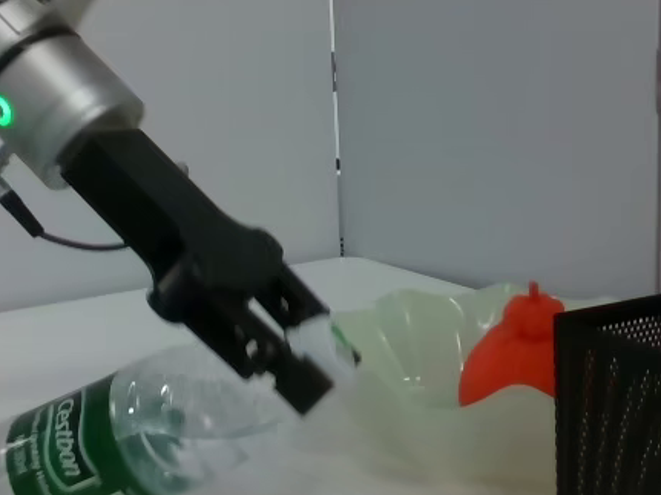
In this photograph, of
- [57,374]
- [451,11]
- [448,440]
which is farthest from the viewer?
[451,11]

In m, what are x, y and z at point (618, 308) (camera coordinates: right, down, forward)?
(0.117, 0.025, 0.387)

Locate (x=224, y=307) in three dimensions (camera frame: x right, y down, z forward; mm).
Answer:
(-43, 24, 374)

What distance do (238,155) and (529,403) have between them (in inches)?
23.68

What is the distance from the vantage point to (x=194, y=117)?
3.100 feet

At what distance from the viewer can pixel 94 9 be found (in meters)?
0.871

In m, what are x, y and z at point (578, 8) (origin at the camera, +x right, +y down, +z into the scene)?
(0.201, -0.194, 0.758)

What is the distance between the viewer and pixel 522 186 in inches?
32.84

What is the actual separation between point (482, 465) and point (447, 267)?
0.473m

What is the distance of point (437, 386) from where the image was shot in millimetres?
586

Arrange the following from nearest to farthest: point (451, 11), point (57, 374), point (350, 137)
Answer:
point (57, 374) < point (451, 11) < point (350, 137)

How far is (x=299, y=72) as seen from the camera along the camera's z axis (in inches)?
39.44

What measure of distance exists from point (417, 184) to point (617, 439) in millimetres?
610

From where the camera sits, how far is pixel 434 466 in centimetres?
48.2

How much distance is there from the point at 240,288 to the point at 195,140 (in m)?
0.595

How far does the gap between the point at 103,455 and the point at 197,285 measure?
0.255 feet

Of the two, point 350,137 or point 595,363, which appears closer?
point 595,363

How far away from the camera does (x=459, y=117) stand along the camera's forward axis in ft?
2.908

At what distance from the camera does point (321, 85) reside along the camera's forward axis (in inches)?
40.10

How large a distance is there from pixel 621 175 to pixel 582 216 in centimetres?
5.4

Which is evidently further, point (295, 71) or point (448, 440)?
point (295, 71)

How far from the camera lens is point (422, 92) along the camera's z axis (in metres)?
0.922

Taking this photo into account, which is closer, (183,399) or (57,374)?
(183,399)
